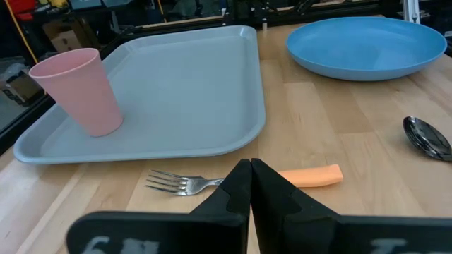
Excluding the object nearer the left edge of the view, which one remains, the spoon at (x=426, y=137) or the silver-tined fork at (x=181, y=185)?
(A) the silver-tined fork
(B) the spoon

(B)

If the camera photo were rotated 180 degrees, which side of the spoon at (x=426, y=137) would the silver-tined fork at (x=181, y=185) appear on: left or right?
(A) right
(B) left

(A)

